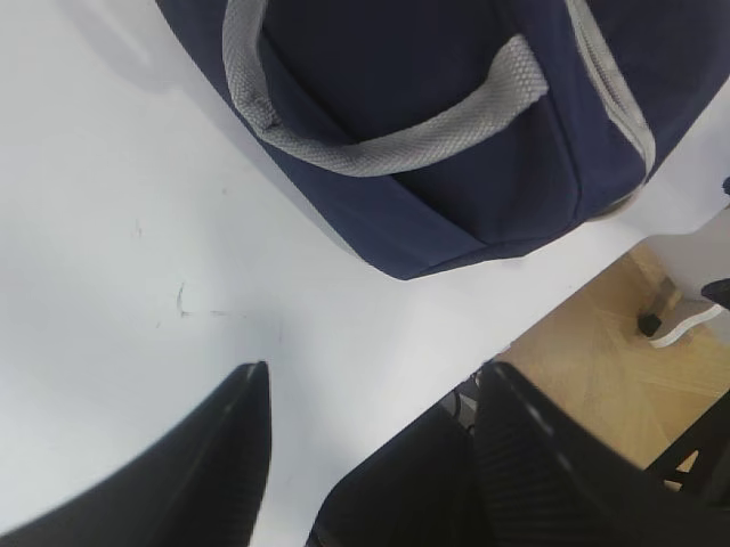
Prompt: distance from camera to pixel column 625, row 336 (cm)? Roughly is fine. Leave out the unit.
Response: 146

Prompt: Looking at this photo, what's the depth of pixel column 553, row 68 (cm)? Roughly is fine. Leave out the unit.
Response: 17

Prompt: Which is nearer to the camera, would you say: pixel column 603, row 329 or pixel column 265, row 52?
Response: pixel column 265, row 52

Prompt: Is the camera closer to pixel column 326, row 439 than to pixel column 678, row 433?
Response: Yes.

